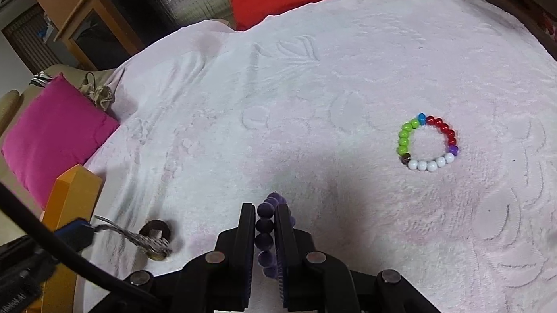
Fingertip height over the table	7.8 cm
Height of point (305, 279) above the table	10.2 cm
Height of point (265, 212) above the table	7.7 cm
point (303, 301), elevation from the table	10.4 cm
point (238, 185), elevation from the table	0.0 cm
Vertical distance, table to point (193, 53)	1.9 cm
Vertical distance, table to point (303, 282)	10.3 cm
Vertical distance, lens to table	18.7 cm
